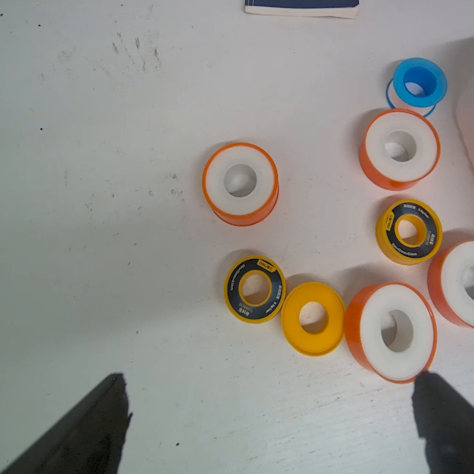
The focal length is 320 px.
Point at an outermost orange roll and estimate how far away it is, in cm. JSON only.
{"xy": [397, 354], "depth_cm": 24.9}
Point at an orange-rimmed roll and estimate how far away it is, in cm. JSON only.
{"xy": [240, 183], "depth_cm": 31.6}
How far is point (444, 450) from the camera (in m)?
0.081
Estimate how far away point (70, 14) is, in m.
0.367
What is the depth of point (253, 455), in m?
0.258
